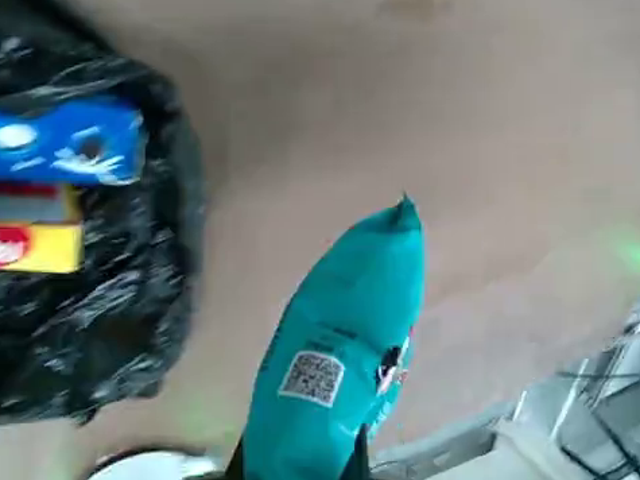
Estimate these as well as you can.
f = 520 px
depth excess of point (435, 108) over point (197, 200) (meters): 0.13
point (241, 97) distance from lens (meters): 0.45
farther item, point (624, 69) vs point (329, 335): point (624, 69)
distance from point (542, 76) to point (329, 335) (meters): 0.55
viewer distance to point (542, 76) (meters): 0.58
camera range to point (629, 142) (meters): 0.71
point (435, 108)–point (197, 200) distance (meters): 0.27
